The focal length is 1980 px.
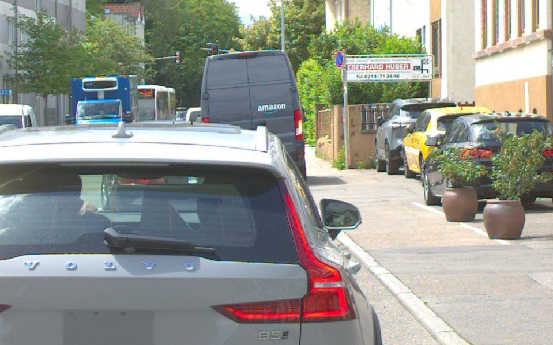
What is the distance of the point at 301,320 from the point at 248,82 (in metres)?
33.1

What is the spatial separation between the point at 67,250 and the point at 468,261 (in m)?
13.9

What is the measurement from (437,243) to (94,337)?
16.7 m

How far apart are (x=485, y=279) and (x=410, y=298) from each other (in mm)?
1415

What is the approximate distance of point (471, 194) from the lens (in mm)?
26679

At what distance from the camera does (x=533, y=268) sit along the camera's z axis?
63.1 feet

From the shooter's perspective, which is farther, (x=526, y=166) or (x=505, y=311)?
(x=526, y=166)

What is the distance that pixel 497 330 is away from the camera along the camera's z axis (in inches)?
544

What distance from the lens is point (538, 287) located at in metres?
17.2

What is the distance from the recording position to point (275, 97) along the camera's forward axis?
3935 cm

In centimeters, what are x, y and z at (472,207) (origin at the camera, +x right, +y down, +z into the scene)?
(263, 46, 2661)

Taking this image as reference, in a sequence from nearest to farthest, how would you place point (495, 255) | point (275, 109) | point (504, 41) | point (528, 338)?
point (528, 338), point (495, 255), point (275, 109), point (504, 41)

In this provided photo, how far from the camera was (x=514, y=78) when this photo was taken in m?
43.6

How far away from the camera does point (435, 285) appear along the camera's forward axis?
17.5 m

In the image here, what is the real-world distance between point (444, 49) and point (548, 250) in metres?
36.4

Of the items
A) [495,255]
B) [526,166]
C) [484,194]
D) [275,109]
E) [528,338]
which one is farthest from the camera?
[275,109]

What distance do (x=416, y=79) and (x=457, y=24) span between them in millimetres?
2400

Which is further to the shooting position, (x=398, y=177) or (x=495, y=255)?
(x=398, y=177)

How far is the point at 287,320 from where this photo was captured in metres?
6.29

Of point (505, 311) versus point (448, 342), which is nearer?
point (448, 342)

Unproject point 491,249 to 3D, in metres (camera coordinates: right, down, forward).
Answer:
(2.35, 0.84, 21.67)

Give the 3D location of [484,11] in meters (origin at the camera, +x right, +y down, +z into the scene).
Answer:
(5.57, -4.28, 53.01)

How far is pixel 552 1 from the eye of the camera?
38958 mm
